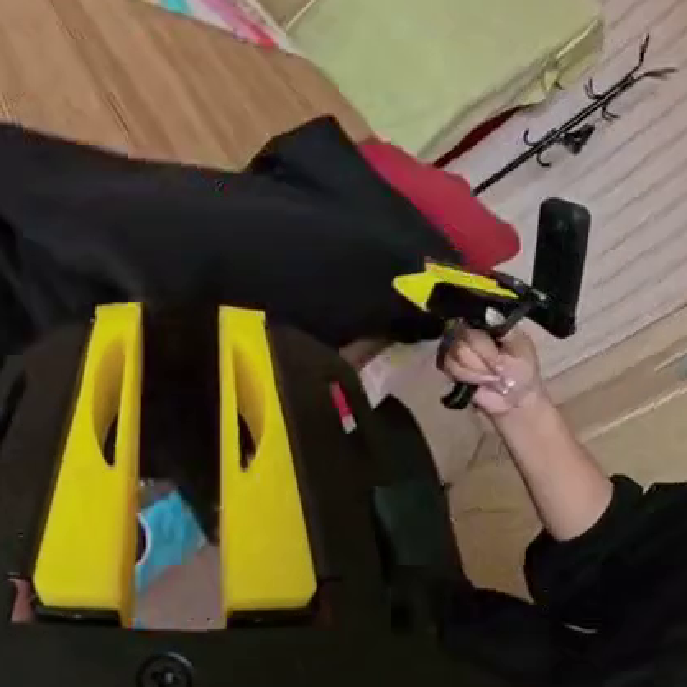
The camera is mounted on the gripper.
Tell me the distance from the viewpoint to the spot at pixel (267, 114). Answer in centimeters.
94.2 centimeters.

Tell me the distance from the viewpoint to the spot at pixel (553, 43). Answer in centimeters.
198.1 centimeters.

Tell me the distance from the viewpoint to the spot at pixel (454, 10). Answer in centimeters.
205.5 centimeters.

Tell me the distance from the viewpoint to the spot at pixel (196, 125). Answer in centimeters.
69.3 centimeters.

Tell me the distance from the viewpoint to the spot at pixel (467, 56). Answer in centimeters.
211.2 centimeters.

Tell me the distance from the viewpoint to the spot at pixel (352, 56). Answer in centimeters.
222.8 centimeters.

